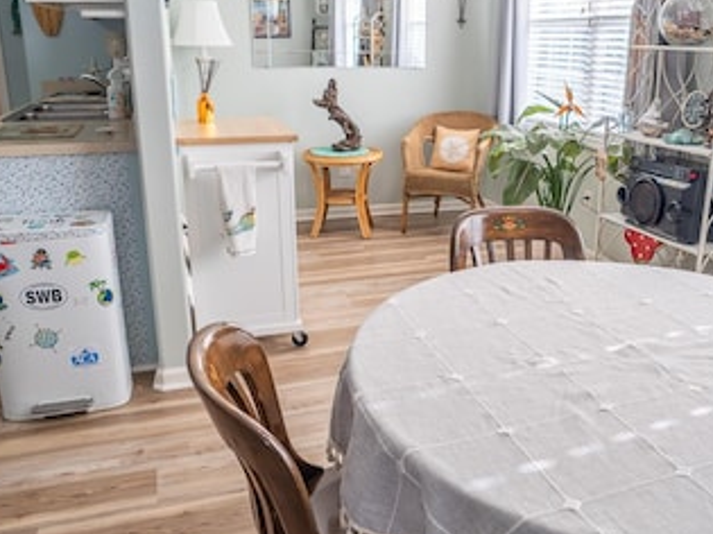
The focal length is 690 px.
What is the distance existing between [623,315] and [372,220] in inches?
142

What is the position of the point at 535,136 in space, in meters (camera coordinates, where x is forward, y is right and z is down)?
(3.53, 0.95, -0.69)

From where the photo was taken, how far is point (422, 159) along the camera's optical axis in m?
4.82

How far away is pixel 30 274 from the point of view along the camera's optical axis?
2.36 metres

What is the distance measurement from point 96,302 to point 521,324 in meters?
1.62

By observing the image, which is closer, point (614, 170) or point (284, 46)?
point (614, 170)

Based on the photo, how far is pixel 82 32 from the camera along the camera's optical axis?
16.5ft

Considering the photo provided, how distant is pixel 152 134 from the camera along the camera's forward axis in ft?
8.11

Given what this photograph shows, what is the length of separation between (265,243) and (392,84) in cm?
240

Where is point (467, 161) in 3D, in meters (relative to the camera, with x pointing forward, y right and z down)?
(4.54, 0.76, -0.71)

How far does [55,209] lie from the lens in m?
2.63

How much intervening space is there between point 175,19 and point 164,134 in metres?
2.29

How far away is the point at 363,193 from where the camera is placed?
4479 millimetres

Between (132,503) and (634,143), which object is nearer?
(132,503)

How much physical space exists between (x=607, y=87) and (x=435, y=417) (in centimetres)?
332

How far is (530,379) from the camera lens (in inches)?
45.0

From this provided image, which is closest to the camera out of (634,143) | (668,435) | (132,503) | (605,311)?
(668,435)

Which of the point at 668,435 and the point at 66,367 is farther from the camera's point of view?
the point at 66,367

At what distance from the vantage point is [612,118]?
3.55 m

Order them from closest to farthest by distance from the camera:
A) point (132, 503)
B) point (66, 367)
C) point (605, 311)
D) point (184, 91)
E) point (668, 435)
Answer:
point (668, 435), point (605, 311), point (132, 503), point (66, 367), point (184, 91)

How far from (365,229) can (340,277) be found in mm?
774

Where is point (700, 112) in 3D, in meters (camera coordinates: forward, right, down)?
(2.71, 1.44, -0.65)

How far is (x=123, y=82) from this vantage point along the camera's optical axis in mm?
2906
